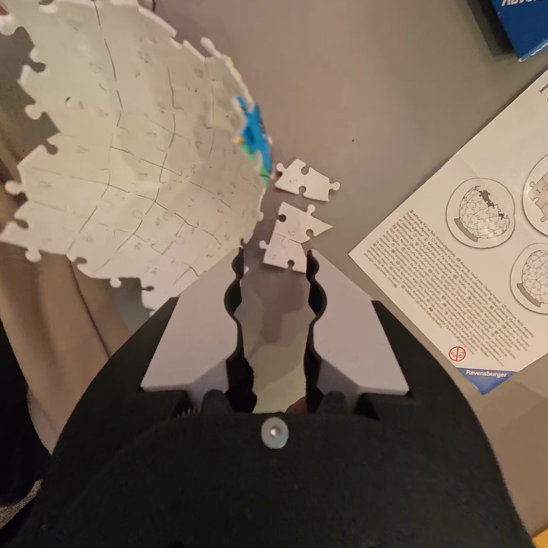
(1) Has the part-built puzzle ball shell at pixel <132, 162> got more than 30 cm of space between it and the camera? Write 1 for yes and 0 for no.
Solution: 0
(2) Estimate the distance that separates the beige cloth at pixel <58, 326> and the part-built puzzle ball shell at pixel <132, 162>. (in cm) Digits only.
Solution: 16.2
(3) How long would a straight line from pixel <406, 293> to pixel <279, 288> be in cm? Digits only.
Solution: 9.5
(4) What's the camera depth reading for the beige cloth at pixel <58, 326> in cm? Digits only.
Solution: 19.9
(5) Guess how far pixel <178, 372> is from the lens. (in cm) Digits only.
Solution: 6.5
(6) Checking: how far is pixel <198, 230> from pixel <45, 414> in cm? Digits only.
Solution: 20.0
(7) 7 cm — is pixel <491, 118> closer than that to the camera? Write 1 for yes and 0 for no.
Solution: 0
